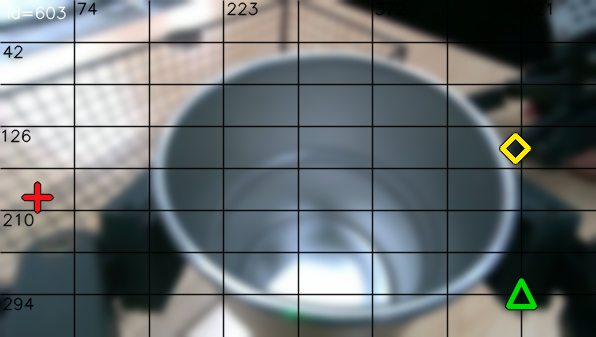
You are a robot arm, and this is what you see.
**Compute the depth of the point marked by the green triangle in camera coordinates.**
about 73 millimeters

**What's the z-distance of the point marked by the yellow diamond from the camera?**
about 255 millimeters

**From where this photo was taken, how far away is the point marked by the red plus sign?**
about 246 millimeters

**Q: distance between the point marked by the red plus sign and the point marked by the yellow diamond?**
about 370 millimeters

